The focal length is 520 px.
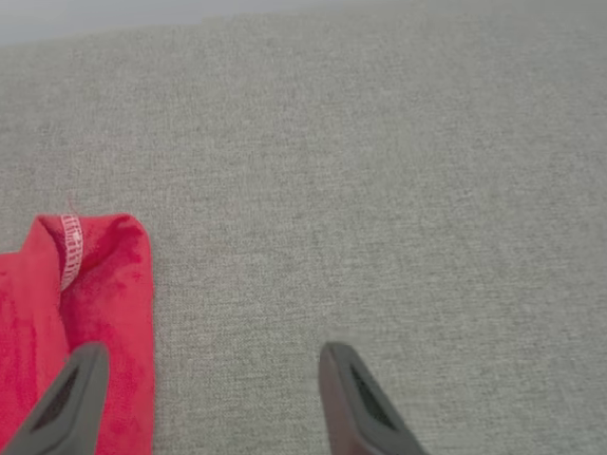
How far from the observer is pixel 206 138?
26.5 centimetres

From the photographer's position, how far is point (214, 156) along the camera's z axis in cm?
25.6

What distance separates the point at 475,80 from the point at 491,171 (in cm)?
7.4

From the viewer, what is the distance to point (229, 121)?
0.276m

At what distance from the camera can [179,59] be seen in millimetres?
319

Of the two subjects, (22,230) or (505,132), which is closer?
(22,230)

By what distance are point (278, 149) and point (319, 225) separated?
0.053 metres

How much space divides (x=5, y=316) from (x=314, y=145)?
0.536 feet

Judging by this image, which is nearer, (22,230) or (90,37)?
(22,230)

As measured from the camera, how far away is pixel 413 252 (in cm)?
22.6

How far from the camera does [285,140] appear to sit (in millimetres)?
267

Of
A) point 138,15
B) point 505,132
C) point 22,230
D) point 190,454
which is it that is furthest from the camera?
point 138,15

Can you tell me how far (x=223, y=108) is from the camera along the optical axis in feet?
0.931

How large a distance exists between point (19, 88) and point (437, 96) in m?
0.238

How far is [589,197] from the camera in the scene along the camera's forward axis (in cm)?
25.5

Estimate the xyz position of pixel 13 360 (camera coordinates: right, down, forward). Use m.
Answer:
(-0.099, 0.045, 0.162)

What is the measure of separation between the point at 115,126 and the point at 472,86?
19.3 centimetres

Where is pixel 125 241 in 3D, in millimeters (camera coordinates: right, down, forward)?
(-70, 5, 199)

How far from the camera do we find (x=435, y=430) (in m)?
0.179

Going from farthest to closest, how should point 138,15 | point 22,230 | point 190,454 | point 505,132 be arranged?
point 138,15
point 505,132
point 22,230
point 190,454

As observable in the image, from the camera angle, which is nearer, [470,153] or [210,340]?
[210,340]

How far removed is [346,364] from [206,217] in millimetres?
143

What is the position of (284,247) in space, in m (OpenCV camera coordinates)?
(-0.008, 0.008, 0.221)
